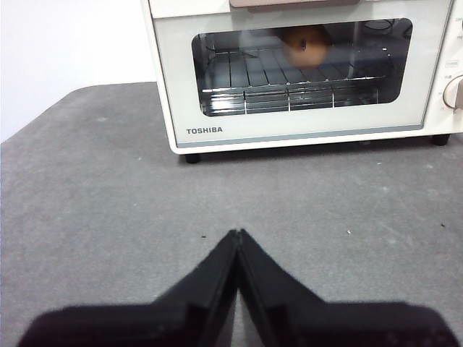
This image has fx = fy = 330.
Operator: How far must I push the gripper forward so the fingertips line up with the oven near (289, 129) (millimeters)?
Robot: Approx. 279mm.
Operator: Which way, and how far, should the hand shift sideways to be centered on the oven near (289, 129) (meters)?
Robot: Roughly 0.062m right.
